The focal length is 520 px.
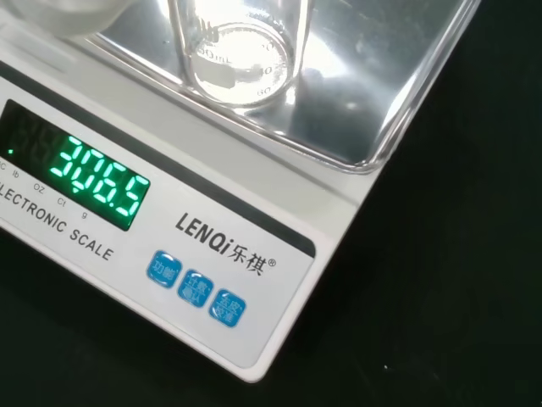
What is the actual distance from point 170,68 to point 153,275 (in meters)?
0.089

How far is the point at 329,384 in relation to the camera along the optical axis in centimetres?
25.3

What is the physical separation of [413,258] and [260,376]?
0.346 feet

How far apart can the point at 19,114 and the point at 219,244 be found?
0.109 m

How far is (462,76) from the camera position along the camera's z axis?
1.013 feet

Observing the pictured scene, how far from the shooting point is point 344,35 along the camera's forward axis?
0.227 metres

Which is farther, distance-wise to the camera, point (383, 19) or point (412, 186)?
point (412, 186)

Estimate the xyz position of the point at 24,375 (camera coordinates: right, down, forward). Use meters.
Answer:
(-0.118, 0.081, 0.248)

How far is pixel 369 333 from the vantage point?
261 mm

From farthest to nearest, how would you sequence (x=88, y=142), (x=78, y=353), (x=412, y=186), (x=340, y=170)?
(x=412, y=186), (x=78, y=353), (x=88, y=142), (x=340, y=170)

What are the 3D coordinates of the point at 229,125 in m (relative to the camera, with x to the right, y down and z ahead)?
(-0.019, -0.034, 0.223)

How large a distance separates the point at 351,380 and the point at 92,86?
7.19 inches

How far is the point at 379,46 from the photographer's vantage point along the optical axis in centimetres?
22.5

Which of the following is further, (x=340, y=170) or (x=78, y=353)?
(x=78, y=353)

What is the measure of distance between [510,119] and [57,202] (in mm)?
248

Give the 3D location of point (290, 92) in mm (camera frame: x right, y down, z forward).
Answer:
(7, -47, 216)

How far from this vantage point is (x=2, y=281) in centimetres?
26.1

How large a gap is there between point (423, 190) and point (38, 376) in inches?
8.54

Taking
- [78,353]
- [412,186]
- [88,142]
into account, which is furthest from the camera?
[412,186]

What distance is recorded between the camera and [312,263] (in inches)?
8.37

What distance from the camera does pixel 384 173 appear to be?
0.288 m

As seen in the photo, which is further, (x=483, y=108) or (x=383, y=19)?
(x=483, y=108)

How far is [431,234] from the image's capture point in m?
0.278
